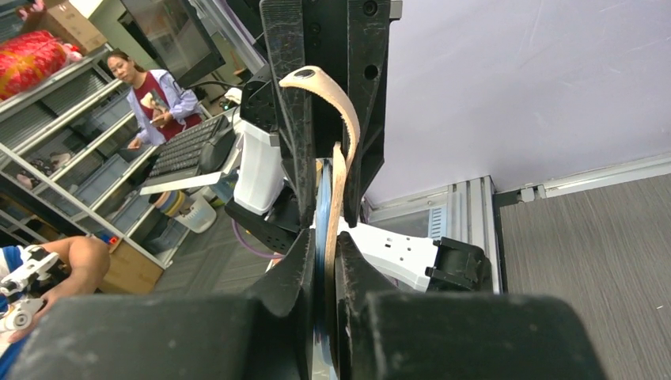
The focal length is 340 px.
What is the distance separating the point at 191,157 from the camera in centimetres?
69.2

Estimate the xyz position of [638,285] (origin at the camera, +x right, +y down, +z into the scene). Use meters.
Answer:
(0.399, 0.118, 0.439)

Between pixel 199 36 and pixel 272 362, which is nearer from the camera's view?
pixel 272 362

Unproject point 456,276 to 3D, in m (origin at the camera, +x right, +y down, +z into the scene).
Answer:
(0.160, 0.105, 0.437)

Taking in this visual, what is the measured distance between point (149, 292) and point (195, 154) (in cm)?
313.3

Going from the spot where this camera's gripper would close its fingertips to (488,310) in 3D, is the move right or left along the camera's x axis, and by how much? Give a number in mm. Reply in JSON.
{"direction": "right", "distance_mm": 18}

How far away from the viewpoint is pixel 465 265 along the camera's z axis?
0.45 meters

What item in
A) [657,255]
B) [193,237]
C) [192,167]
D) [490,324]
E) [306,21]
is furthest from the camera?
[193,237]

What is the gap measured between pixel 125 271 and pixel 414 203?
3.22 metres

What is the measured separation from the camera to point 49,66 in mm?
3028

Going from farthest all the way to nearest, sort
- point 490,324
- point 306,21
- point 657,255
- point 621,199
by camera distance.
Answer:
point 621,199, point 657,255, point 306,21, point 490,324

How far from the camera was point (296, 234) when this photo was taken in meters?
0.49

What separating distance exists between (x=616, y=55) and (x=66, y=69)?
4111 millimetres

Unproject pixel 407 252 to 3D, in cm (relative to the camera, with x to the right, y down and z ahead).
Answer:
(10.4, 7.9, 47.0)

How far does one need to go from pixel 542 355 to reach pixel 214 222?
3.80 m

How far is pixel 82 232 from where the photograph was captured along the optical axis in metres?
3.22

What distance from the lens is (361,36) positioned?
0.567 ft

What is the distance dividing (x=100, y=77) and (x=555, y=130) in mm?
4350

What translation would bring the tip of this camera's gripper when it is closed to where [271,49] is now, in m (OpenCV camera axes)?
(-0.028, -0.093, 0.028)

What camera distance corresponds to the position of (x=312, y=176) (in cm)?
17.2

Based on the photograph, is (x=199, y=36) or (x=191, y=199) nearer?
(x=199, y=36)

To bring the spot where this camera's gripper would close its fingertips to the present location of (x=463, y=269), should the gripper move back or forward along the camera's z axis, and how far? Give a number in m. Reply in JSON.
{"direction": "forward", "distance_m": 0.296}

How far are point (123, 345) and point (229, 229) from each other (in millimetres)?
3398

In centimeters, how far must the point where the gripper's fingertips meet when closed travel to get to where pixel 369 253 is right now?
33.7

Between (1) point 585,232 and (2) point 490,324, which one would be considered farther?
(1) point 585,232

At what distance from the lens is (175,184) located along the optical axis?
696mm

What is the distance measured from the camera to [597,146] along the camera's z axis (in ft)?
2.02
